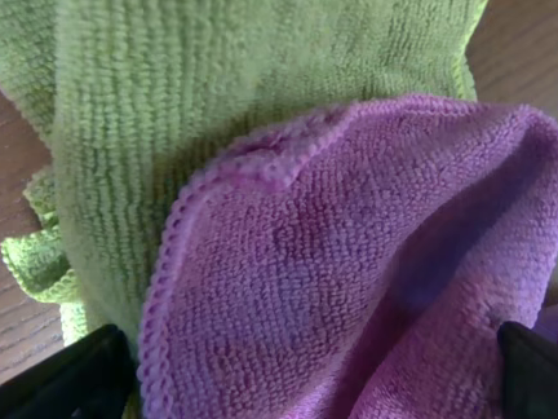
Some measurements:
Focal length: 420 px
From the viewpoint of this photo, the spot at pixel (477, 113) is 0.101 meters away.
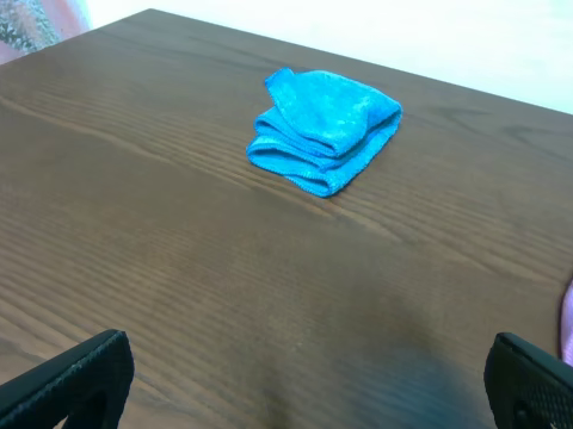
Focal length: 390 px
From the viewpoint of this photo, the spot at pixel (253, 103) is 0.472 meters away.
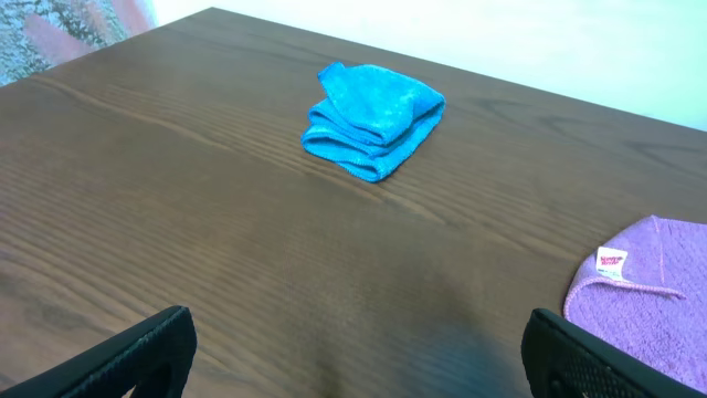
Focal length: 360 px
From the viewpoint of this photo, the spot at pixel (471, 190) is 0.360 meters away.
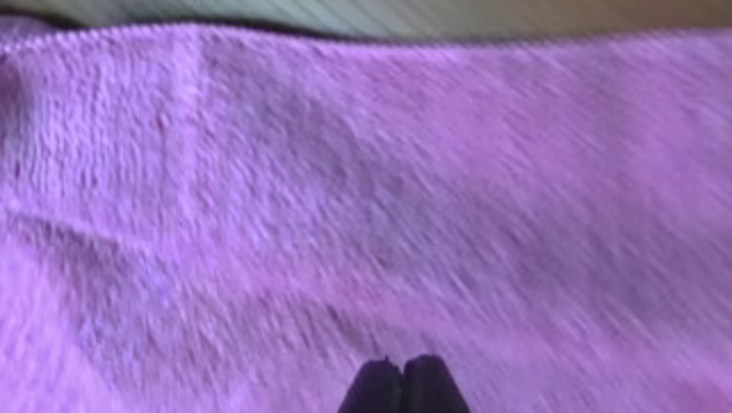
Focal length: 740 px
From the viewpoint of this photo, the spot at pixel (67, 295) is 0.247 meters away.
